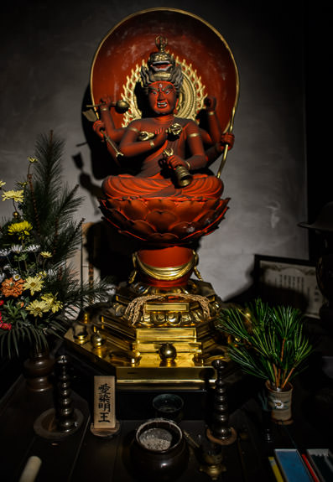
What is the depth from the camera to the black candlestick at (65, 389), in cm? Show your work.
Opposite edges: (62, 355), (68, 432)
Physical size across the line of sight ≈ 29.2 cm
Size in pixels = sqrt((68 - 62)^2 + (432 - 355)^2) = 77 px
Focal length ≈ 320 px
Distance = focal length * physical size / size in pixels = 320 * 29.2 / 77 = 121.4 cm
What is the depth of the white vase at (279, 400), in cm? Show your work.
Opposite edges: (288, 383), (288, 423)
Physical size across the line of sight ≈ 14.8 cm
Size in pixels = 423 - 383 = 40 px
Distance = focal length * physical size / size in pixels = 320 * 14.8 / 40 = 118.4 cm
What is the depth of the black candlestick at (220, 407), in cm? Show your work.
Opposite edges: (213, 361), (228, 445)
Physical size across the line of sight ≈ 30.1 cm
Size in pixels = sqrt((228 - 213)^2 + (445 - 361)^2) = 85 px
Distance = focal length * physical size / size in pixels = 320 * 30.1 / 85 = 113.3 cm
